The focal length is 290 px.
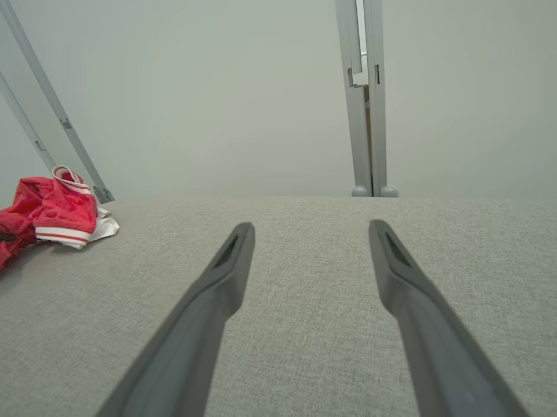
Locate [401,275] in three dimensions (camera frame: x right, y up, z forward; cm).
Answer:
(3.5, -1.9, 8.0)

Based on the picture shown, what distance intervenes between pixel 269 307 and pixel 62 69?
107.7 centimetres

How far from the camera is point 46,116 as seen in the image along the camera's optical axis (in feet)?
3.31

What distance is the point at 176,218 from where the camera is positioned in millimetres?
441

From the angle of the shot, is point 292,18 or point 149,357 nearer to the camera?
point 149,357

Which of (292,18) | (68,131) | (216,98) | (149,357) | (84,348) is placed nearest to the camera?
(149,357)

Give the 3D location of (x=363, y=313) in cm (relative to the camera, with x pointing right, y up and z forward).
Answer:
(6.4, -7.9, 21.1)

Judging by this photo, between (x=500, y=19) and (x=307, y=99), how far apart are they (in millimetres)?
368

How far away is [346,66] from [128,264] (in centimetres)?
51.9

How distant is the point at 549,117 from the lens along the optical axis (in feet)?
1.49

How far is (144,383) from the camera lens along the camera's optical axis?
58mm

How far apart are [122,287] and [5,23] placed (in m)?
1.11

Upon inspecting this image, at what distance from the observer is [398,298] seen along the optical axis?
79 millimetres

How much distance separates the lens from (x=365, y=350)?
0.611ft

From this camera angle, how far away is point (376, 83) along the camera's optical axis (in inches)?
21.96

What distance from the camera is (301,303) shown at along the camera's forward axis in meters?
0.23

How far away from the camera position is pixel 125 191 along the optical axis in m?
1.11

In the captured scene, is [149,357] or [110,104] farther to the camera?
[110,104]

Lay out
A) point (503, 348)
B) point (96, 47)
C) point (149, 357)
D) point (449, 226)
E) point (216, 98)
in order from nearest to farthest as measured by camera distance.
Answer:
1. point (149, 357)
2. point (503, 348)
3. point (449, 226)
4. point (216, 98)
5. point (96, 47)

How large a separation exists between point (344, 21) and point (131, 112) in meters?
0.67

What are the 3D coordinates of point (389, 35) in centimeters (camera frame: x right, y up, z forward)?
(20.5, 31.9, 50.7)

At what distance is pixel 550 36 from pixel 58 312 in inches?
30.09
